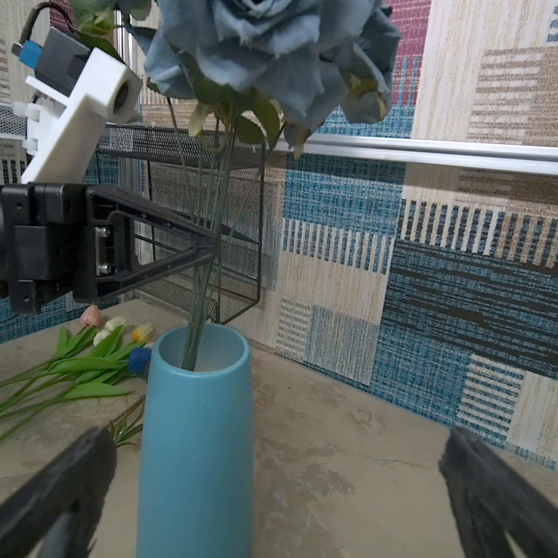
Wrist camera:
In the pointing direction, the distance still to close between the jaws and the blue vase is 91 millimeters.
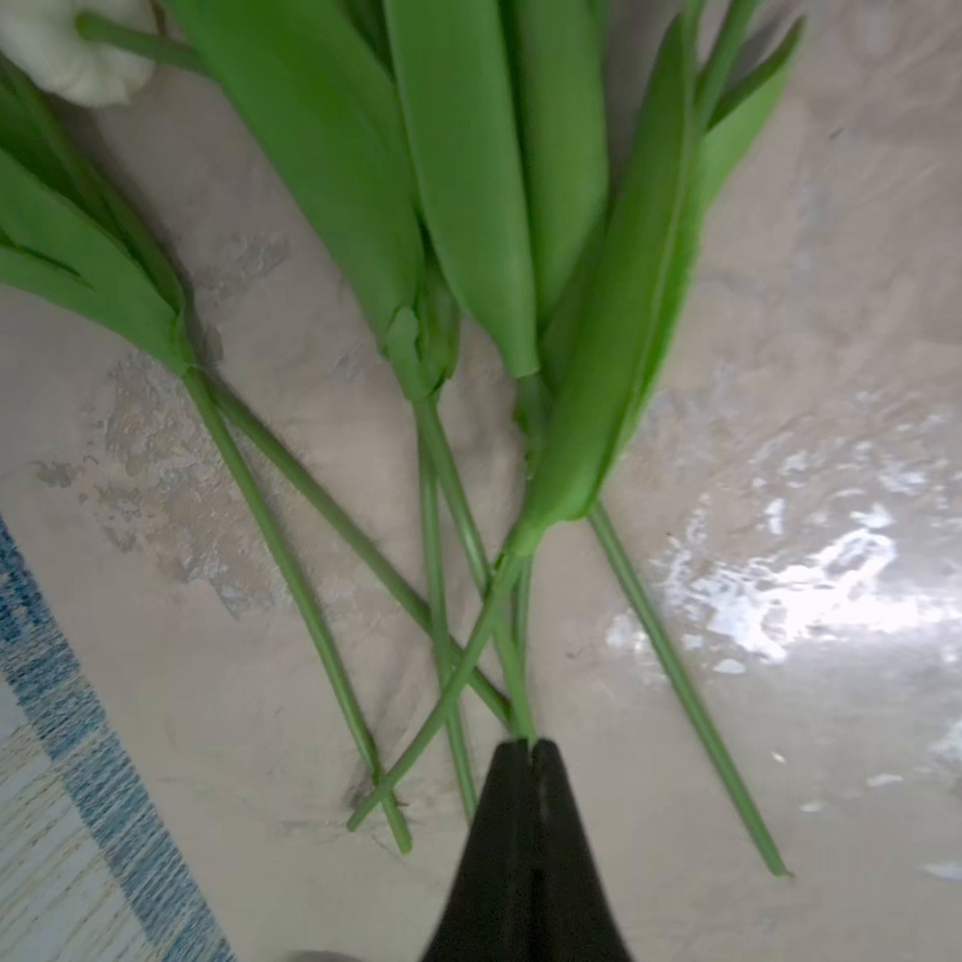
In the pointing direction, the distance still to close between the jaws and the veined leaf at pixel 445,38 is 51 millimeters.
